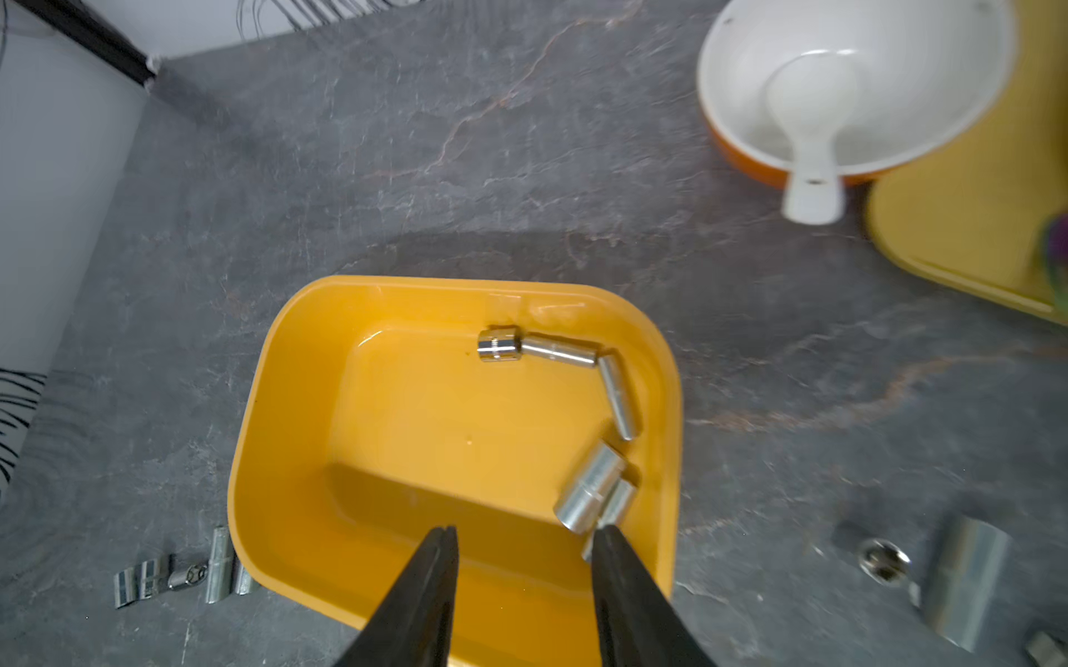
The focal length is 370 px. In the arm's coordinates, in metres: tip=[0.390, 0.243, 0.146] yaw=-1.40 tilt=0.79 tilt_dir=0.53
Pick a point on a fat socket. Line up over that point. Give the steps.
Fat socket: pixel (589, 488)
Where the gripper would land: (595, 491)
Offset right in the picture: about -0.004 m
Offset up in the picture: about 0.002 m
Picture right, in the arm's axes = (cos(yaw), sin(yaw)) = (cos(-1.40), sin(-1.40)) = (0.170, -0.985)
Picture up, in the arm's axes = (-sin(yaw), cos(yaw)) = (0.985, 0.170)
Move = offset right * picture right + offset up * picture up = -0.004 * (0.170, -0.985) + 0.002 * (0.985, 0.170) = (0.001, 0.004) m
New position = tip + move = (0.390, 0.243) + (0.001, 0.004) = (0.391, 0.247) m
Length of the move = sqrt(0.001^2 + 0.004^2) = 0.004 m
Already lined up (within 0.02 m)? 0.004 < 0.02, so yes
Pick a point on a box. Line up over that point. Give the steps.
Box: pixel (277, 432)
Where the gripper would land: (595, 491)
Offset right in the picture: about -0.198 m
Offset up in the picture: about 0.028 m
Picture right, in the arm's axes = (cos(yaw), sin(yaw)) = (cos(-1.40), sin(-1.40)) = (0.170, -0.985)
Picture up, in the arm's axes = (-sin(yaw), cos(yaw)) = (0.985, 0.170)
Move = offset right * picture right + offset up * picture up = -0.198 * (0.170, -0.985) + 0.028 * (0.985, 0.170) = (-0.006, 0.200) m
New position = tip + move = (0.390, 0.243) + (-0.006, 0.200) = (0.384, 0.443) m
Length of the move = sqrt((-0.006)^2 + 0.200^2) = 0.200 m
Already lined up (within 0.02 m)? 0.200 >= 0.02, so no
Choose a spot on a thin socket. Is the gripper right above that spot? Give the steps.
Thin socket: pixel (623, 500)
Where the gripper would land: (595, 491)
Offset right in the picture: about 0.014 m
Offset up in the picture: about -0.003 m
Picture right, in the arm's axes = (cos(yaw), sin(yaw)) = (cos(-1.40), sin(-1.40)) = (0.170, -0.985)
Picture up, in the arm's axes = (-sin(yaw), cos(yaw)) = (0.985, 0.170)
Move = offset right * picture right + offset up * picture up = 0.014 * (0.170, -0.985) + (-0.003) * (0.985, 0.170) = (-0.001, -0.014) m
New position = tip + move = (0.390, 0.243) + (-0.001, -0.014) = (0.389, 0.229) m
Length of the move = sqrt((-0.001)^2 + (-0.014)^2) = 0.014 m
Lined up (within 0.02 m)? 0.014 < 0.02, so yes
